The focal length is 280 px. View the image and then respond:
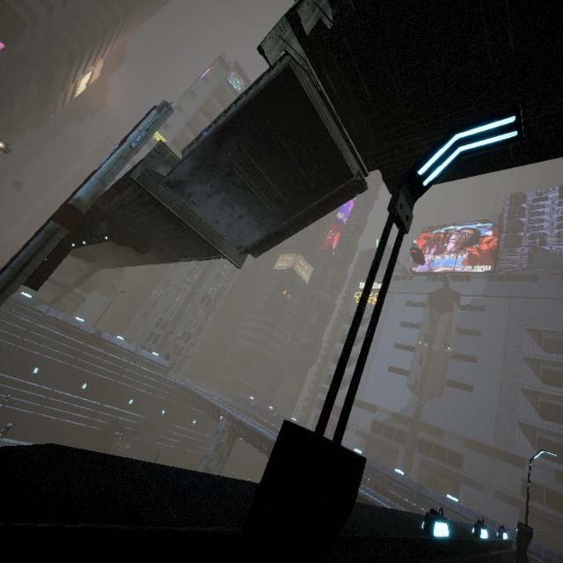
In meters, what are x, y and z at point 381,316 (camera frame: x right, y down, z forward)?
(27.27, 9.49, 76.88)

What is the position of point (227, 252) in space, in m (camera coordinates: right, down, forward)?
(-2.39, -1.26, 12.44)

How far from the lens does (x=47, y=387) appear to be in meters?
34.0

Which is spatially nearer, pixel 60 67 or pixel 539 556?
pixel 539 556

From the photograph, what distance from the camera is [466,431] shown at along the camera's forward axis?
172ft

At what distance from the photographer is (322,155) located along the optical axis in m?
9.84

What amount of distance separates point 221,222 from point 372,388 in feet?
220

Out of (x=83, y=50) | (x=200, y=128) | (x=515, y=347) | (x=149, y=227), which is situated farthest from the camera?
(x=200, y=128)

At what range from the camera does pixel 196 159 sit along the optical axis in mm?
9812

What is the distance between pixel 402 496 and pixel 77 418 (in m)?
40.7

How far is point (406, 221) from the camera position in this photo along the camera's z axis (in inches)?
139

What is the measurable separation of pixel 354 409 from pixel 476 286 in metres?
40.7

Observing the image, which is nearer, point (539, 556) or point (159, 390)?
point (539, 556)

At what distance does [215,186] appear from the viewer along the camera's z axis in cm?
1053

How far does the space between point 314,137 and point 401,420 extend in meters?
69.0

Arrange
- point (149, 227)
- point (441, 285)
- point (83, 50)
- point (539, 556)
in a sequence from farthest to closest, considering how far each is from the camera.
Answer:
point (441, 285) > point (83, 50) > point (539, 556) > point (149, 227)

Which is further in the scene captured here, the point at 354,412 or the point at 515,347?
the point at 354,412

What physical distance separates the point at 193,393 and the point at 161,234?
34610 mm

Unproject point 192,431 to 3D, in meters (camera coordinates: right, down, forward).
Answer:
(-14.85, 24.94, 46.81)

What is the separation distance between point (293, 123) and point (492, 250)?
7795cm

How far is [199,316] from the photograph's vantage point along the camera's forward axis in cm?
6281

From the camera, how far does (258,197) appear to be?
10930 millimetres

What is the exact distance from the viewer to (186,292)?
2386 inches
